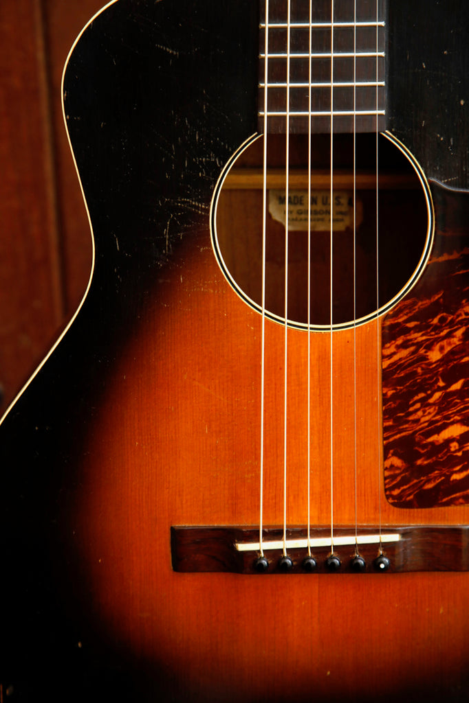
Input: What's the range from the camera to the paper label inside soundhole @ (x=315, y=209)?
Output: Around 39.0 cm
Input: Can you tell me whether the fret wire @ (x=325, y=114) or the soundhole rosette is closer to the camera?
Output: The fret wire
Input: Could you estimate how far pixel (x=93, y=508) is from the camera?
Output: Around 33.1 cm
Input: Distance of pixel (x=258, y=415) from the lens?
Output: Around 33.0 cm
Input: i need the depth for pixel (x=391, y=69)
Output: Around 32.9 cm
Input: Tell me how far into the scene pixel (x=181, y=155) sits, measured from the camera.
Output: Around 32.9 cm
Input: How far is the soundhole rosette @ (x=356, y=235) from the paper label inside soundhole @ (x=315, y=209)?
Output: Around 2.4 cm
Input: What distance separates pixel (x=258, y=415) from the fret wire @ (x=325, y=114)?
Output: Around 13.0 cm
